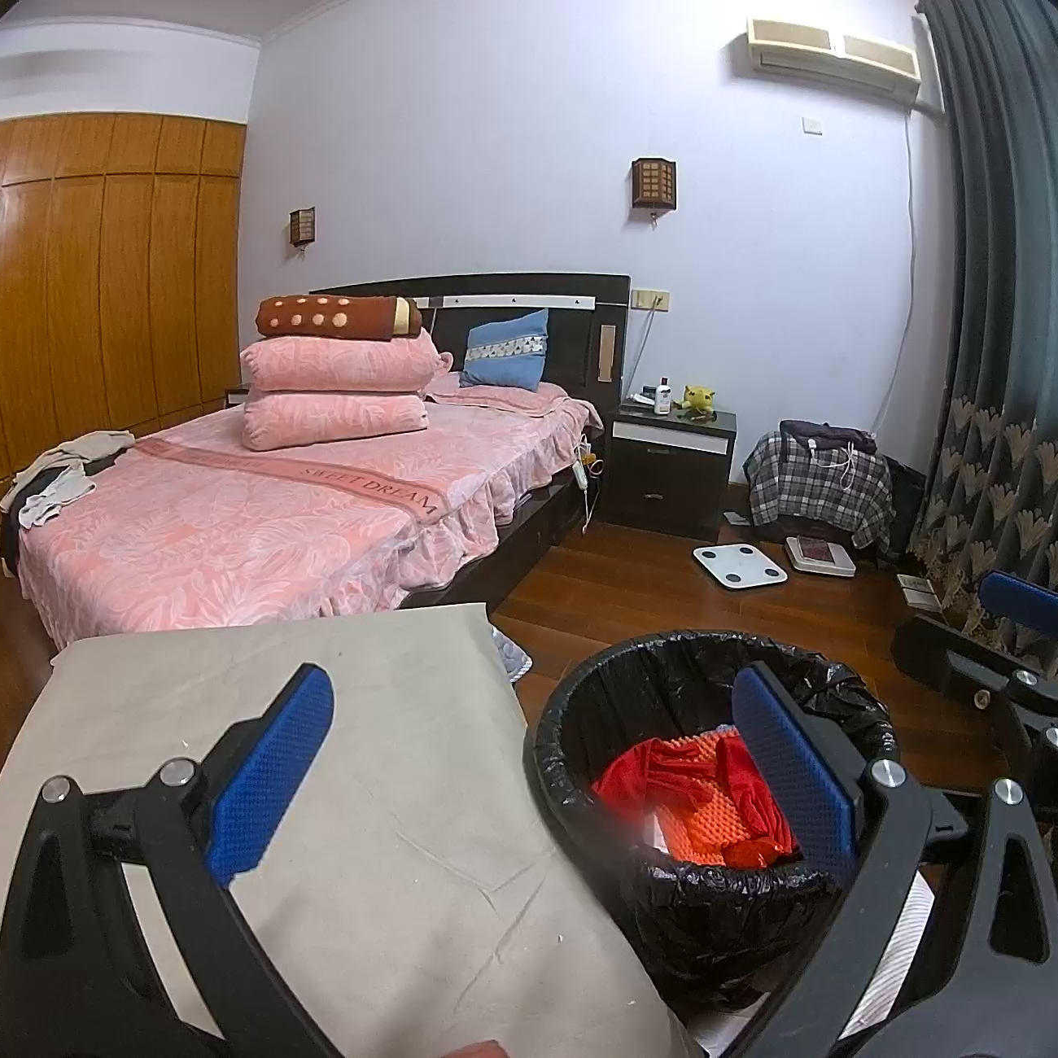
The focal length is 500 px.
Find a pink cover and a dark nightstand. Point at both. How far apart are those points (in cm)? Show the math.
Pink cover: at (278, 420), depth ≈ 134.9 cm
Dark nightstand: at (667, 465), depth ≈ 188.3 cm
Difference across the image ≈ 129.3 cm
Depth difference = 188.3 − 134.9 = 53.4 cm
Straight-line distance = √(difference across the image² + depth difference²) = √(129.3² + 53.4²) = 139.9 cm
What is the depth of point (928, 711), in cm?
100.8
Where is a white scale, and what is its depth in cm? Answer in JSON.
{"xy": [740, 567], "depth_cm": 172.5}
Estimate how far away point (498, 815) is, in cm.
34.7
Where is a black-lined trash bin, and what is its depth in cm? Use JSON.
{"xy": [703, 927], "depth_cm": 25.4}
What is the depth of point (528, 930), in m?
0.26
